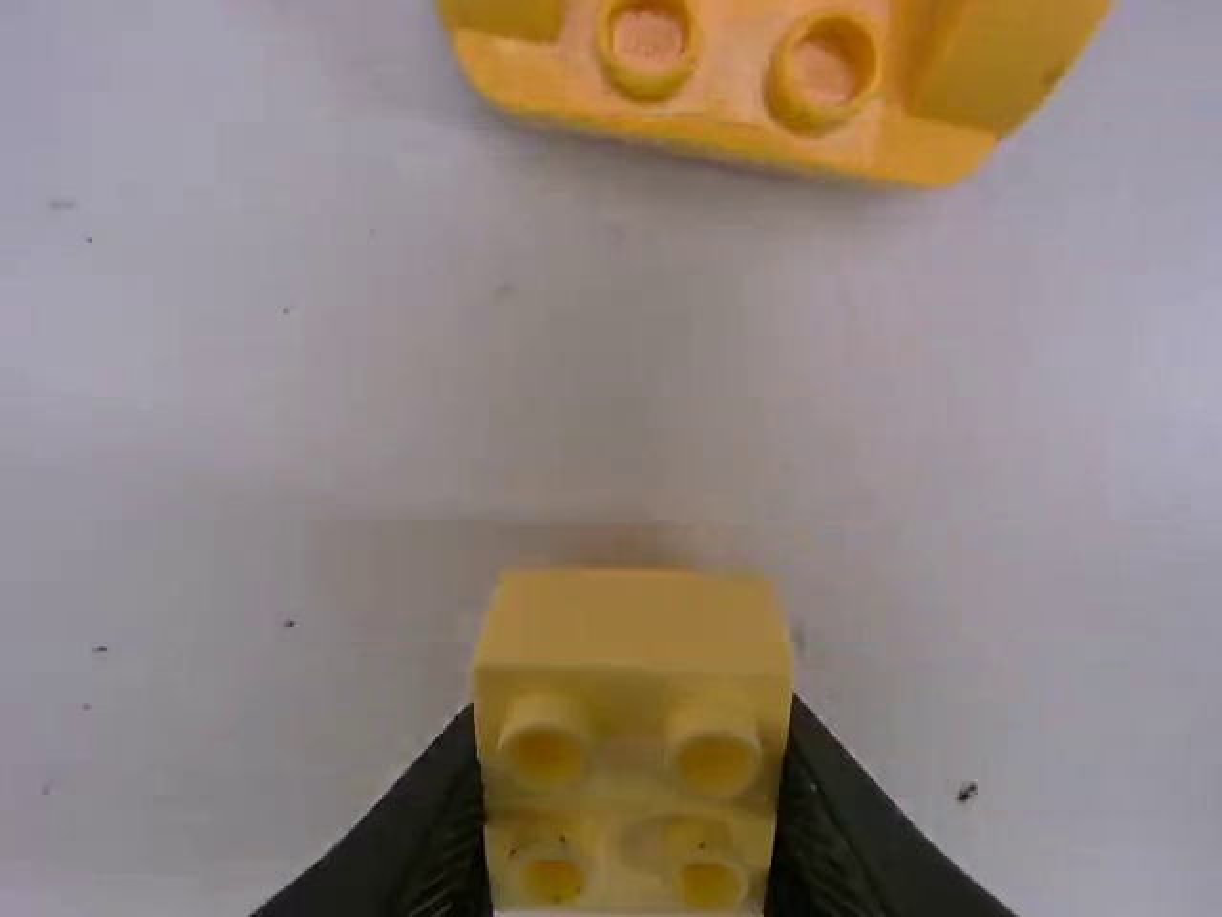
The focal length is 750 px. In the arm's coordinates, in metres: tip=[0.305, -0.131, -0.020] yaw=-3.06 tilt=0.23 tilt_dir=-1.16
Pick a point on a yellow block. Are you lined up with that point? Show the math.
Yellow block: pixel (631, 650)
Spot straight below the gripper: (631, 736)
Error right in the picture ≈ 0.001 m
Error up in the picture ≈ 0.019 m
Picture right, in the arm's axes = (cos(yaw), sin(yaw)) = (cos(-3.06), sin(-3.06)) = (-0.997, -0.082)
Picture up, in the arm's axes = (-sin(yaw), cos(yaw)) = (0.082, -0.997)
Move = error right × picture right + error up × picture up = 0.001 × (-0.997, -0.082) + 0.019 × (0.082, -0.997) = (0.001, -0.019) m
Target = tip + move = (0.305, -0.131) + (0.001, -0.019) = (0.306, -0.150) m
Length of the move = √(0.001² + (-0.019)²) = 0.019 m
Lined up (within 0.02 m)? 0.019 < 0.02, so yes
